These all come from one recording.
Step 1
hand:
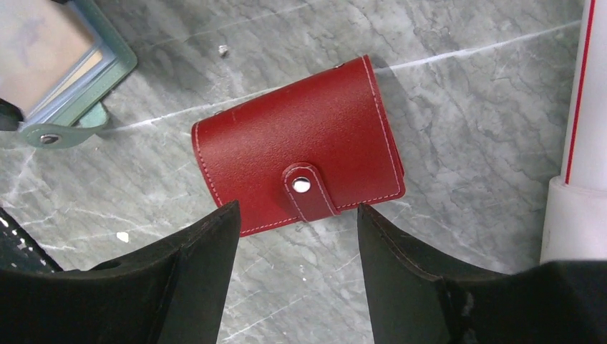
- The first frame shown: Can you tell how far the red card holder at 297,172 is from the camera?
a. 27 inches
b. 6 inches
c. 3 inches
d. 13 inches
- b
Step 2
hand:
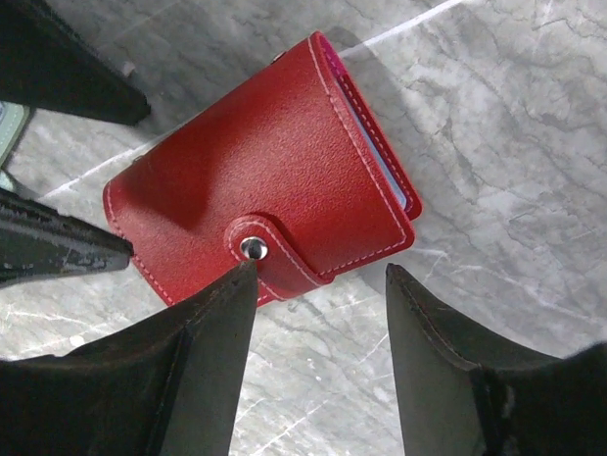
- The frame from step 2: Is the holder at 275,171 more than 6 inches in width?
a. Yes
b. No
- b
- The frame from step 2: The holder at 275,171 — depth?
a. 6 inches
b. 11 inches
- a
